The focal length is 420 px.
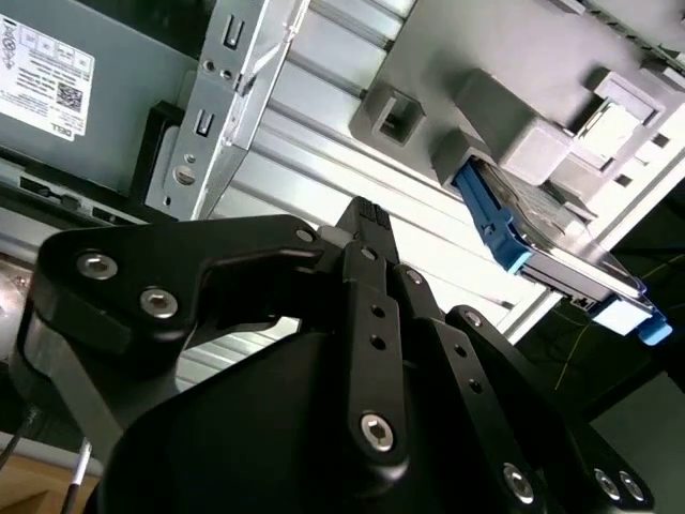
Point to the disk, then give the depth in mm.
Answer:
[557, 256], 233 mm

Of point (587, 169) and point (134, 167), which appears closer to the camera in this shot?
point (134, 167)

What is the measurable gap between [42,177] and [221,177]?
0.114 meters

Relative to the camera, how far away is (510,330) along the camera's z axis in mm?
465

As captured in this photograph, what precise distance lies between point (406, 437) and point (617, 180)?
0.394 meters

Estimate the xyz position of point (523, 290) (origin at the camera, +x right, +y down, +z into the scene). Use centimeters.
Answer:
(18.9, 3.7, 43.6)

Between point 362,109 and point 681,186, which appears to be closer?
point 362,109

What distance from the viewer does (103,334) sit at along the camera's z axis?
0.067 metres

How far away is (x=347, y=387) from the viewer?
6.9cm

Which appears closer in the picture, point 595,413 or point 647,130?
point 647,130

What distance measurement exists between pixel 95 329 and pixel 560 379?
1.935m

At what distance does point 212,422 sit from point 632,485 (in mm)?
82

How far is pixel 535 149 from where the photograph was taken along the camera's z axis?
0.674 ft

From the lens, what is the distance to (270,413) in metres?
0.068

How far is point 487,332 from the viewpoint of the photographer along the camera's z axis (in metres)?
0.117

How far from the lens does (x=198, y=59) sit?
0.582 feet

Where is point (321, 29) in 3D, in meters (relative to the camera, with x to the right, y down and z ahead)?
(-0.014, -0.165, 0.308)

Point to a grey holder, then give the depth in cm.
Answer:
(514, 96), 24.0 cm

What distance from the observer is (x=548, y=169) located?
211 mm
